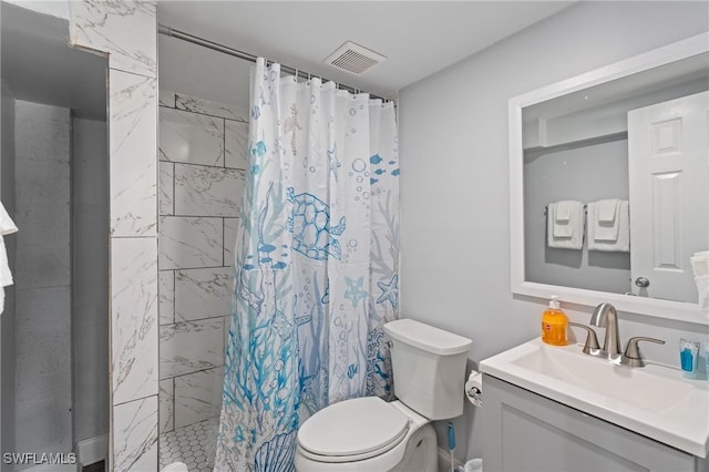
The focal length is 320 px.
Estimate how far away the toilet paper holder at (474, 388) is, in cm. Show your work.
Edges: (473, 370), (473, 405)
Actual size ≈ 16.5 cm
Size in pixels = 405 - 370 = 35 px
Depth = focal length × actual size / size in pixels = 320 × 16.5 / 35 = 150.9 cm
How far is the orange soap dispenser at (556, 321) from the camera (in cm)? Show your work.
Edges: (555, 295), (553, 345)
Actual size ≈ 20.1 cm
Size in pixels = √((555 - 553)² + (345 - 295)²) = 50 px
Depth = focal length × actual size / size in pixels = 320 × 20.1 / 50 = 128.6 cm
